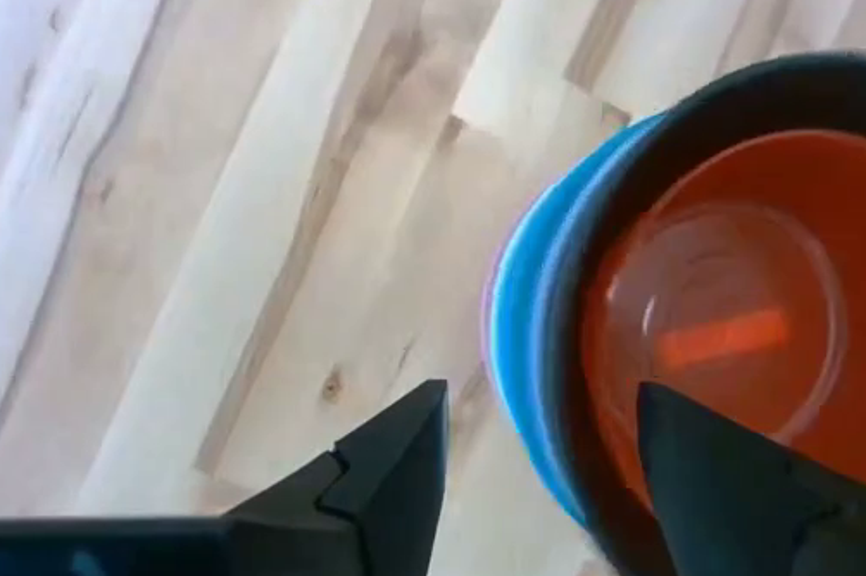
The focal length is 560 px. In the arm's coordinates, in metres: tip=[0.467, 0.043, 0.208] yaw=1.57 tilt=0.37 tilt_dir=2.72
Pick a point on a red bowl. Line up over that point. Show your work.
Red bowl: at (782, 319)
Going straight down, the gripper lands at: (523, 388)
Gap right in the picture ≈ 0.100 m
Gap up in the picture ≈ 0.013 m
Picture right, in the arm's axes = (cos(yaw), sin(yaw)) = (cos(1.57), sin(1.57)) = (0.001, 1.000)
Picture up, in the arm's axes = (-sin(yaw), cos(yaw)) = (-1.000, 0.001)
Move = gap right × picture right + gap up × picture up = 0.100 × (0.001, 1.000) + 0.013 × (-1.000, 0.001) = (-0.013, 0.100) m
Goal = tip + move = (0.467, 0.043) + (-0.013, 0.100) = (0.454, 0.143) m
Distance to move = √((-0.013)² + 0.100²) = 0.101 m
Lined up before moving (within 0.02 m)? 0.101 ≥ 0.02, so no
